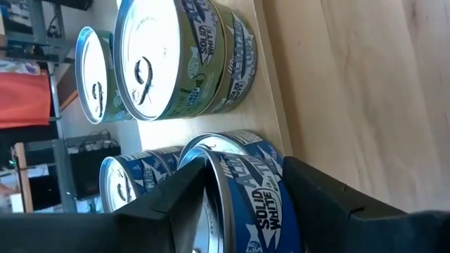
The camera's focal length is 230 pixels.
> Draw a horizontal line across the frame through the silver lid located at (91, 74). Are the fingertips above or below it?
In the frame, the fingertips are below the silver lid located at (91, 74).
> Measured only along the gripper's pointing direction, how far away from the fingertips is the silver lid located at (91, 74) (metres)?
0.105 m from the fingertips.
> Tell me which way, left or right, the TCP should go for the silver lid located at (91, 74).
Going by the photo, left.
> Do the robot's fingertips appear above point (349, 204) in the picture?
Yes.
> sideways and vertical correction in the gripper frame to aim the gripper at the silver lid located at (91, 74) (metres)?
Aligning the claw with the silver lid located at (91, 74) in the gripper's own frame takes 0.128 m to the left and 0.033 m up.
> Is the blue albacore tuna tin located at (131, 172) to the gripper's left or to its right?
From what I can see, left.
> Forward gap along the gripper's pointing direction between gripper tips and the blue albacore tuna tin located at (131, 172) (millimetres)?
Still 50 mm.
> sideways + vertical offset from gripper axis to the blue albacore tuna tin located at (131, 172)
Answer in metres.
Shift 0.080 m to the left and 0.032 m down.
